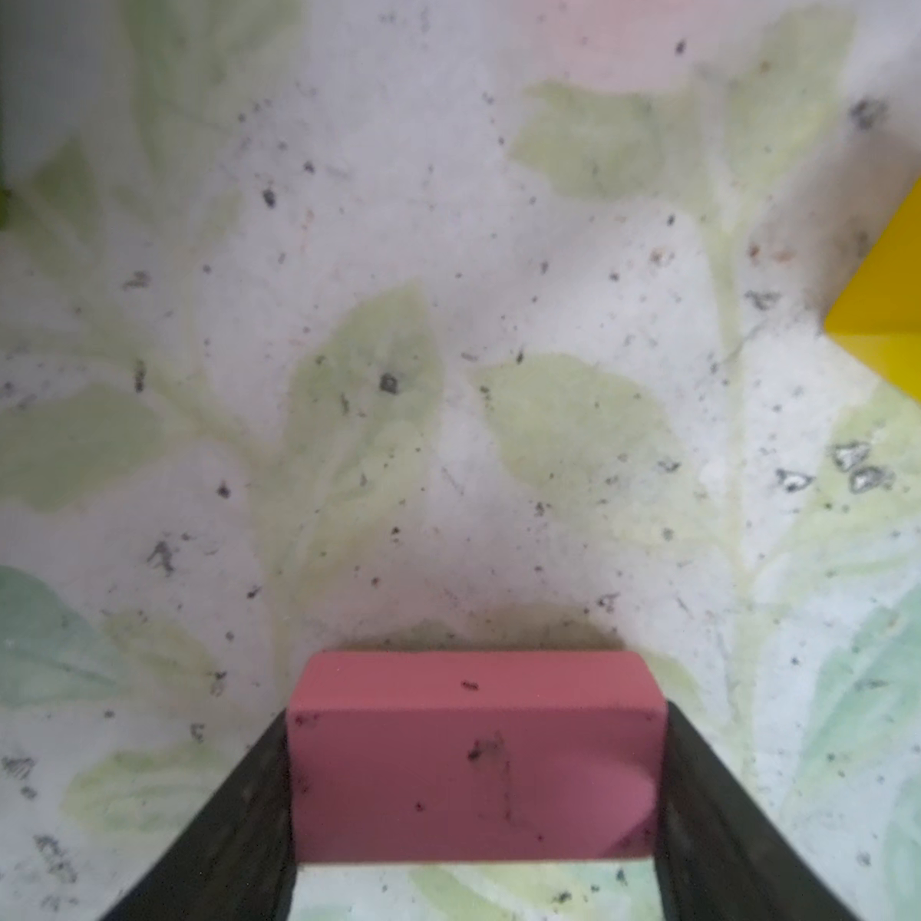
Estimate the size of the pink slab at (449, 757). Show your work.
Actual size ≈ 5.9 cm
Opposite edges: (291, 757), (661, 757)
Apparent size = 661 − 291 = 370 px
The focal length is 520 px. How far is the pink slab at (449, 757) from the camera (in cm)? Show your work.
Depth = focal length × actual size ÷ apparent size = 520 × 5.9 ÷ 370 = 8.3 cm
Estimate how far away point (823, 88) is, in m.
0.080
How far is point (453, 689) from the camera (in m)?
0.085
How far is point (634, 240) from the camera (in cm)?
8.5
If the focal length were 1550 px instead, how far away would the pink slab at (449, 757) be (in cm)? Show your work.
Depth = focal length × actual size ÷ apparent size = 1550 × 5.9 ÷ 370 = 24.7 cm
